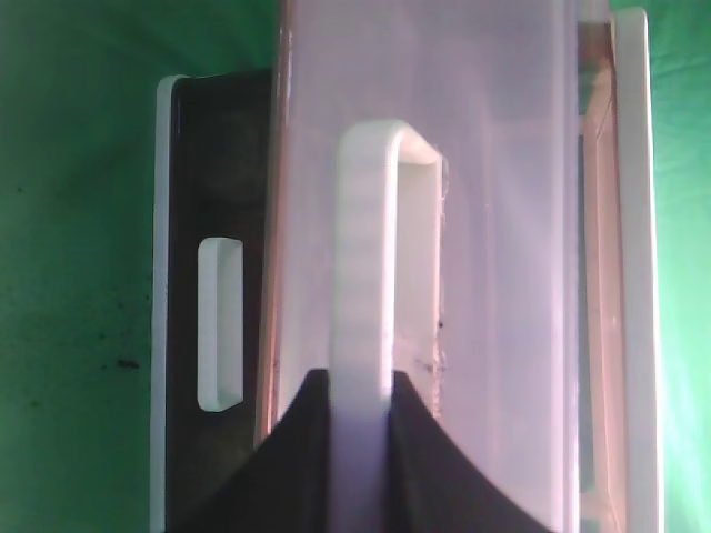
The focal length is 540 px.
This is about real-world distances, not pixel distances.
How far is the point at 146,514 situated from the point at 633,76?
0.366 m

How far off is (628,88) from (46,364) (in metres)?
0.318

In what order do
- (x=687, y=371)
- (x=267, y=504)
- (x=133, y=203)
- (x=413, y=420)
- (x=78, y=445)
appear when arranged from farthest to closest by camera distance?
(x=687, y=371) → (x=133, y=203) → (x=78, y=445) → (x=413, y=420) → (x=267, y=504)

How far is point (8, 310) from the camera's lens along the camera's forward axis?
0.852 feet

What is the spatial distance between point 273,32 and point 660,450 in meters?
0.468

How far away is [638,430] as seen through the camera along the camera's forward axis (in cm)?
25.1

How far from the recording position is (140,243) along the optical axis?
0.346 meters

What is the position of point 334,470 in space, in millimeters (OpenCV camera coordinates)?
(-4, 39, 96)

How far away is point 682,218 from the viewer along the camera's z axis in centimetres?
43.2

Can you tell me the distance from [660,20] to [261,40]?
338 millimetres

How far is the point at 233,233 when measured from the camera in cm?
33.5

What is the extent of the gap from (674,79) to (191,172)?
1.229ft

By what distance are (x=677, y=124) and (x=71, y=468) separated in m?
0.477

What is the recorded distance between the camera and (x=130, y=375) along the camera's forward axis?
0.331m

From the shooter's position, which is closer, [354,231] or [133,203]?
[354,231]

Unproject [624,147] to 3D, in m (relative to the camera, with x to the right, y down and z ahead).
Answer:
(0.127, -0.047, 0.262)

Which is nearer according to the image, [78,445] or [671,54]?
[78,445]

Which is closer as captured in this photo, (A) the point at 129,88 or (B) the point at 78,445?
(B) the point at 78,445

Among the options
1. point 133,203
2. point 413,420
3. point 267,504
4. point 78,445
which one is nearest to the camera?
point 267,504

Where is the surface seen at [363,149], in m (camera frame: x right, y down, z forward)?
(0.001, -0.018, 0.103)

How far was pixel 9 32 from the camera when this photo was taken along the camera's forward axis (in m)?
0.268

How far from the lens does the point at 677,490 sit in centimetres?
43.1

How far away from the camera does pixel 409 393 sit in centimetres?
10.2
